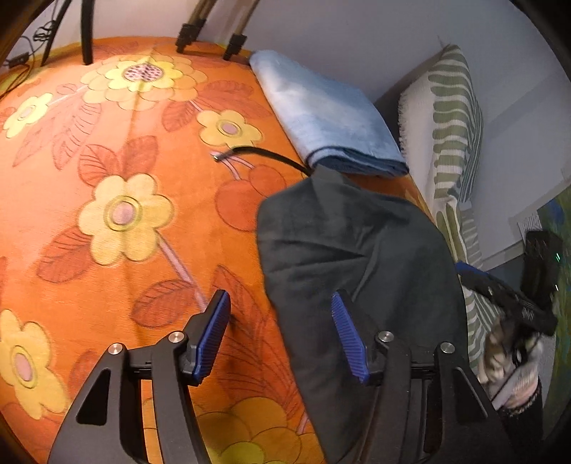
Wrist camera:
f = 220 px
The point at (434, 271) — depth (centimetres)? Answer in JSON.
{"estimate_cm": 19.0}

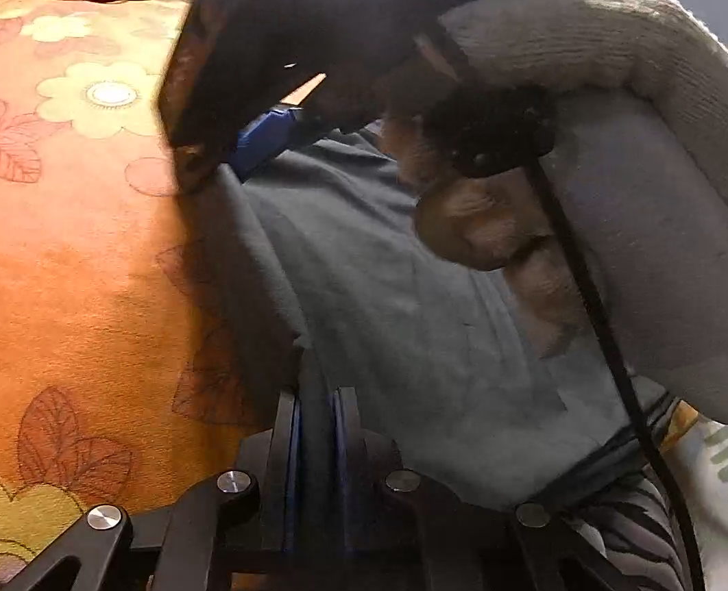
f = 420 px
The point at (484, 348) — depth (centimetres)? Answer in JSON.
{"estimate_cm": 20.4}

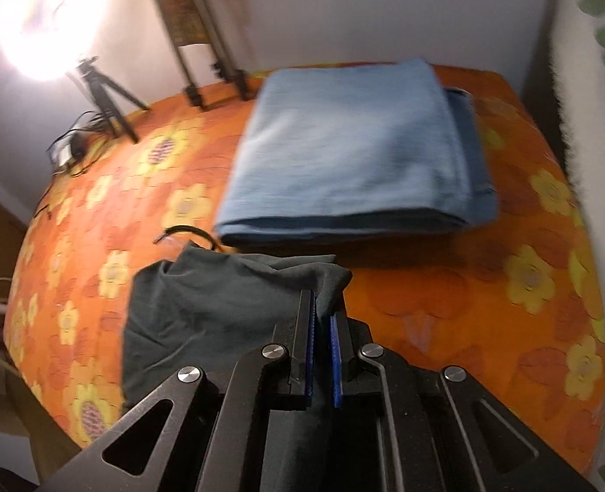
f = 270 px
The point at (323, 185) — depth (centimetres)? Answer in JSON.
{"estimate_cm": 22.5}

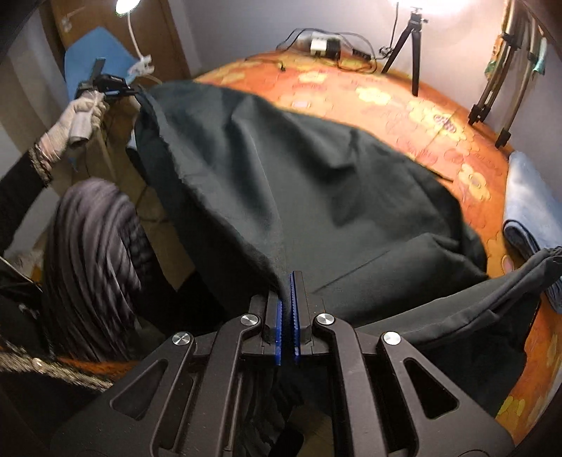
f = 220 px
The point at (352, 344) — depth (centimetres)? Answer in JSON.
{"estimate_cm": 6.3}

